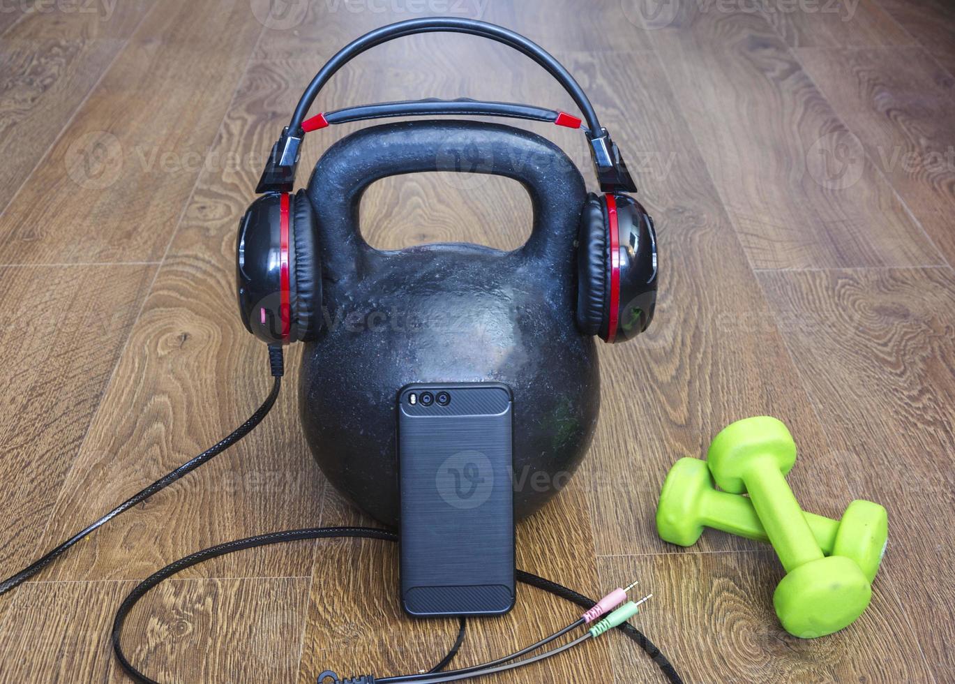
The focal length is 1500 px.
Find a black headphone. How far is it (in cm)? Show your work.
Location: (297, 227)
Edge pixels: (245, 212), (641, 206)
Span in the image = √((641 - 245)² + (212 - 206)²) = 396 px
Real span ≈ 24.7 cm
Distance from the camera = focal length · real span / span in the image = 1500 · 24.7 / 396 = 93.6 cm
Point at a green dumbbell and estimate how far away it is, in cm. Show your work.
Location: (744, 521)
Edge pixels: (660, 497), (885, 541)
Span in the image = √((885 - 660)² + (541 - 497)²) = 229 px
Real span ≈ 15.6 cm
Distance from the camera = focal length · real span / span in the image = 1500 · 15.6 / 229 = 102.2 cm
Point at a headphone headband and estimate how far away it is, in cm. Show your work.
Location: (491, 31)
Edge pixels: (299, 100), (588, 100)
Span in the image = 588 - 299 = 289 px
Real span ≈ 18.1 cm
Distance from the camera = focal length · real span / span in the image = 1500 · 18.1 / 289 = 93.9 cm
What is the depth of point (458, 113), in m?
0.929
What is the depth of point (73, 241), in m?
1.424
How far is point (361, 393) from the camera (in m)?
0.947
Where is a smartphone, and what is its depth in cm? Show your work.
Location: (455, 497)
Edge pixels: (453, 385), (460, 614)
Span in the image = √((460 - 453)² + (614 - 385)²) = 229 px
Real span ≈ 14.5 cm
Distance from the camera = focal length · real span / span in the image = 1500 · 14.5 / 229 = 95.0 cm
